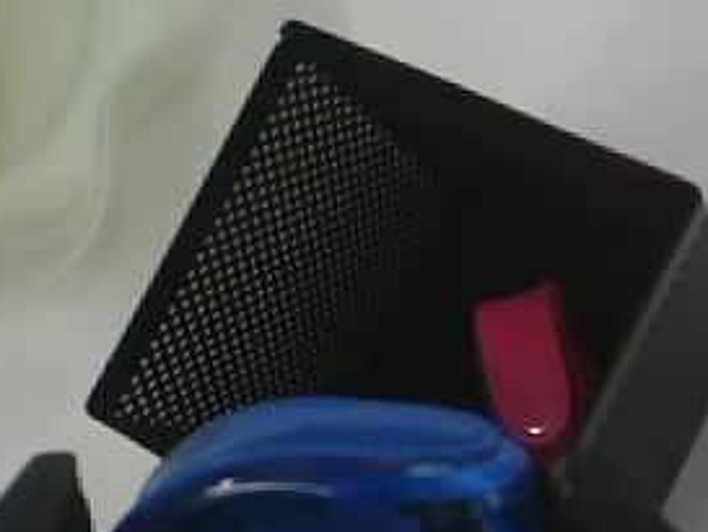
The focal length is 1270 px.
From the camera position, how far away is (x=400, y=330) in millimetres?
293

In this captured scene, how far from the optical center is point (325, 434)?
10.6 centimetres

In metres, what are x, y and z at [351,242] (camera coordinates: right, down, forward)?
(-0.001, -0.005, 0.253)

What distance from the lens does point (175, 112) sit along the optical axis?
335mm

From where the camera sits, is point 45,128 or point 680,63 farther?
point 45,128

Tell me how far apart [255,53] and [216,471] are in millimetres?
240

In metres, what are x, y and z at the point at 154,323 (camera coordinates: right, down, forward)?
(-0.032, 0.009, 0.206)

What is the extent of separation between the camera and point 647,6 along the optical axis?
296mm

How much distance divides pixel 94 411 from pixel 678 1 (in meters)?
0.171

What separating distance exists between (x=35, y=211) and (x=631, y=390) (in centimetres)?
19.8

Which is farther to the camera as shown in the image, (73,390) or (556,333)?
(73,390)

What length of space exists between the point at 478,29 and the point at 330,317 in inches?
3.59

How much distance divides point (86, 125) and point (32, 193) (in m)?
0.023

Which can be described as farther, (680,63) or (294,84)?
(680,63)

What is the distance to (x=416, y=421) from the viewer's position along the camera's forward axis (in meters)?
0.108

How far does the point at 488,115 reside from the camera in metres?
0.189

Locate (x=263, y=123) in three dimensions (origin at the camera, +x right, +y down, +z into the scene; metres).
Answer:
(-0.015, -0.024, 0.210)

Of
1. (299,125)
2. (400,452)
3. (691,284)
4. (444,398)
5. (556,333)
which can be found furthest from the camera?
(444,398)

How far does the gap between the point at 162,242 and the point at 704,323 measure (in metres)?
0.156

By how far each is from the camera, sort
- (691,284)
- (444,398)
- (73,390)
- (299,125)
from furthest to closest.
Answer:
1. (73,390)
2. (444,398)
3. (299,125)
4. (691,284)

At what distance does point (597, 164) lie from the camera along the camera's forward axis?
182 millimetres

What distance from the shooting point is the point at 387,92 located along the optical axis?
0.206 meters

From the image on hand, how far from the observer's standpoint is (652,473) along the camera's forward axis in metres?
0.236
